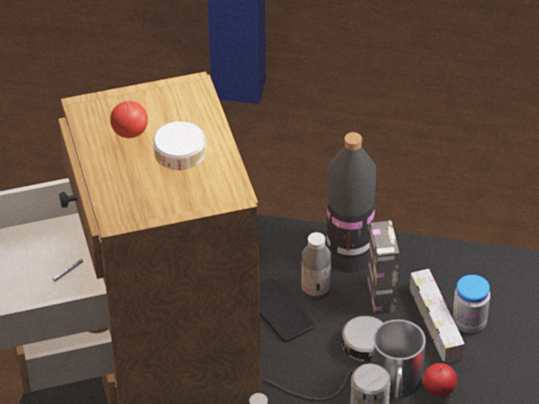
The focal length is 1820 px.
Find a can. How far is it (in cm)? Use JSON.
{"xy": [360, 337], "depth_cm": 330.1}
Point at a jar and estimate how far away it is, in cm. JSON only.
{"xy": [471, 304], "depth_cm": 329.3}
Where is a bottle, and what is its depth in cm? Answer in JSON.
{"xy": [350, 205], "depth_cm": 332.9}
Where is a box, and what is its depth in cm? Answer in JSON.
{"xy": [436, 316], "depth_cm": 331.9}
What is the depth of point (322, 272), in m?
3.36
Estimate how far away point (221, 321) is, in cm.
305.4
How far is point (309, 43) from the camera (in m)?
5.20
